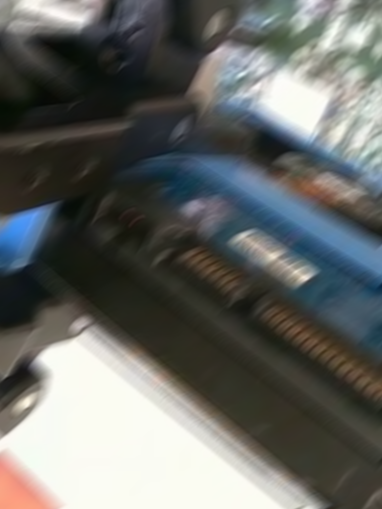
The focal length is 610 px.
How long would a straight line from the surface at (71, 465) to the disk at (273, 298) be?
57.3 cm

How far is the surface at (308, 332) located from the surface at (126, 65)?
5.3 cm

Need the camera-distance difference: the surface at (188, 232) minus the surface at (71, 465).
-51.7 cm

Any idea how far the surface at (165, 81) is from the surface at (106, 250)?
3.2 cm

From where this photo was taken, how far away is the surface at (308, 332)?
9.7 cm

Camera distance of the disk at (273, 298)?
10.0 cm

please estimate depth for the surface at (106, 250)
10.7 cm

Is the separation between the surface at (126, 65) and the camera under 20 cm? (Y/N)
Y

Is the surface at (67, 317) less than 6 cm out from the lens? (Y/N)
N

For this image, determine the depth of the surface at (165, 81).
10.6 cm

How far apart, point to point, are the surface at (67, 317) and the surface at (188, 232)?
2.9 cm

